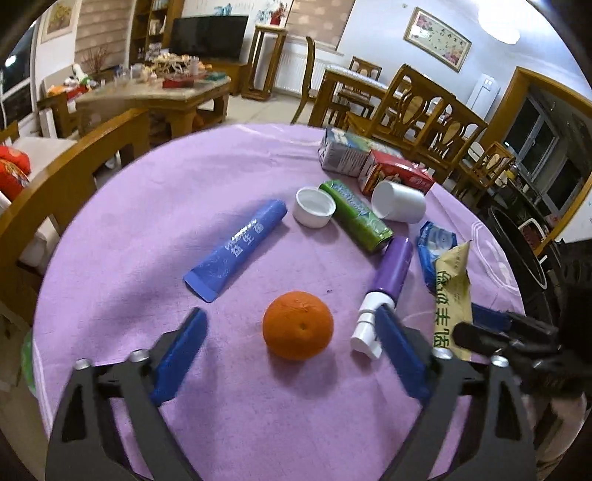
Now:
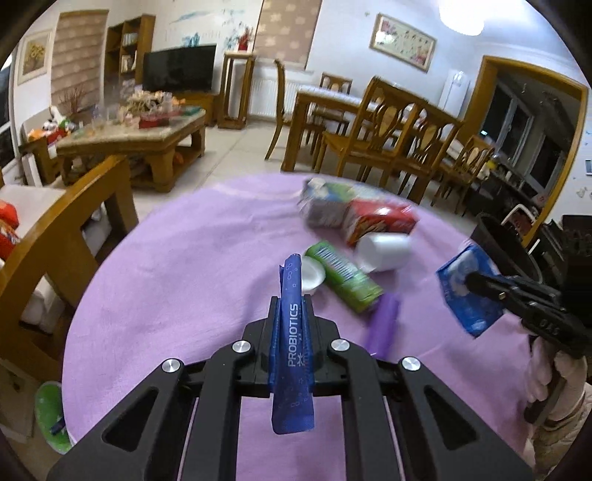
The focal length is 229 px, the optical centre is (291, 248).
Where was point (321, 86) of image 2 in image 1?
[350, 68]
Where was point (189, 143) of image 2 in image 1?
[211, 108]
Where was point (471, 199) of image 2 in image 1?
[485, 204]
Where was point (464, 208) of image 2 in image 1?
[478, 211]
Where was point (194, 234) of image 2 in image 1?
[210, 158]
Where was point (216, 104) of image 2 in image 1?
[242, 74]
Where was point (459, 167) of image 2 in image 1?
[478, 170]
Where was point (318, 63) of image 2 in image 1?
[349, 47]
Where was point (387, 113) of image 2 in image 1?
[413, 102]
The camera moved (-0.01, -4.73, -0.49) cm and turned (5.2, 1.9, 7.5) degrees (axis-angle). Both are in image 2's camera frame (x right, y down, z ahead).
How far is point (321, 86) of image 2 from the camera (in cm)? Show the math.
Match in image 1: (350, 68)
Lens distortion: too large to triangulate
Estimated depth ≈ 253.5 cm
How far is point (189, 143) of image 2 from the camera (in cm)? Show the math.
Match in image 1: (211, 108)
Lens distortion: too large to triangulate
Estimated depth ≈ 190.0 cm
